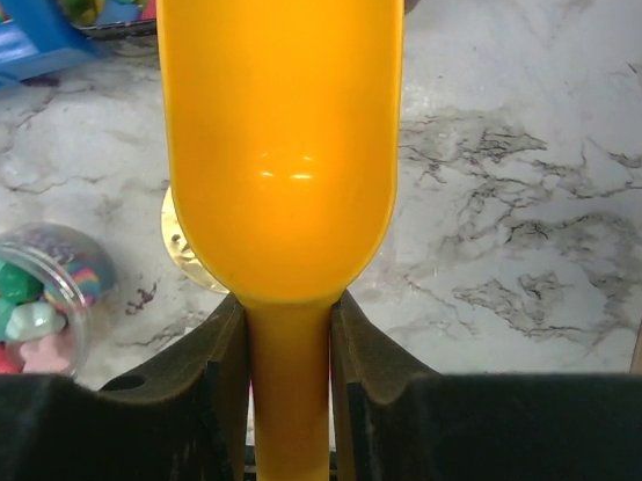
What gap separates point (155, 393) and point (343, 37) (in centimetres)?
8.4

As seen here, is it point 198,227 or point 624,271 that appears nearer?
point 198,227

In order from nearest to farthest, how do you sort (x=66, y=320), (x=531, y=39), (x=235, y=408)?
(x=235, y=408)
(x=66, y=320)
(x=531, y=39)

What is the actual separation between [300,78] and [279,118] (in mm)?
10

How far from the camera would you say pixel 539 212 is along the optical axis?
0.891 ft

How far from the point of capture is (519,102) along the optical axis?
0.846 feet

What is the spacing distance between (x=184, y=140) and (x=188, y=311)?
17.7cm

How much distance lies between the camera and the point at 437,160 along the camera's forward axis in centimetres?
26.1

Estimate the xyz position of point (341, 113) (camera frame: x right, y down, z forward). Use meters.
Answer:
(0.005, -0.030, 0.108)

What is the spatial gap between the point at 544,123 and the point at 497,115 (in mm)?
28

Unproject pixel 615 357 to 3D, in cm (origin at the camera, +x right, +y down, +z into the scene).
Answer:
(19.1, 7.6, 29.5)

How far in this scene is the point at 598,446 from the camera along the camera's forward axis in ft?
0.101

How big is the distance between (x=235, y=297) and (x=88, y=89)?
0.582 feet

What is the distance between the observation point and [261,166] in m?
0.110

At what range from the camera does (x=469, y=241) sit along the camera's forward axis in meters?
0.272

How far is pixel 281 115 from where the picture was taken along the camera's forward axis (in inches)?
4.21

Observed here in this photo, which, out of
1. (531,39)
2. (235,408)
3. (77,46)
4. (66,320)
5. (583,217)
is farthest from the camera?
(583,217)

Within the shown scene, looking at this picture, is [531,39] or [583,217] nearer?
[531,39]

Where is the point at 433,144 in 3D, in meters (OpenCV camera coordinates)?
(0.064, -0.055, 0.259)

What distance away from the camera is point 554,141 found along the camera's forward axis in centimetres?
26.4

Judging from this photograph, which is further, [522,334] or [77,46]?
[522,334]

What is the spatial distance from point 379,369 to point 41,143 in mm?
241

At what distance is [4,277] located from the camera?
0.672 feet
